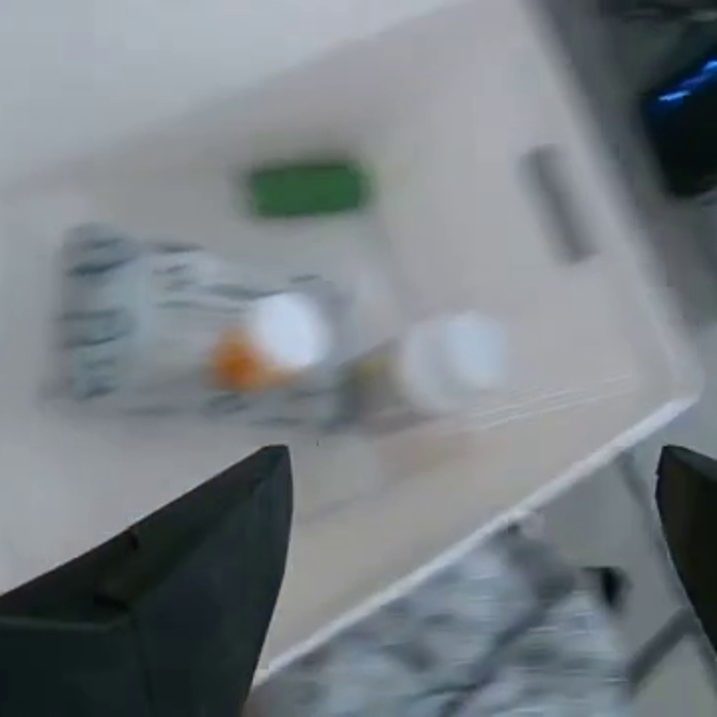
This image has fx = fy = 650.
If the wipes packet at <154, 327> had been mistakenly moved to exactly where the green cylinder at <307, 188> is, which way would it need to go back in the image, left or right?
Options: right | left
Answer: left
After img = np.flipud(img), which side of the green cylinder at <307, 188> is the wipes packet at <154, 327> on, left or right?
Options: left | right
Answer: left
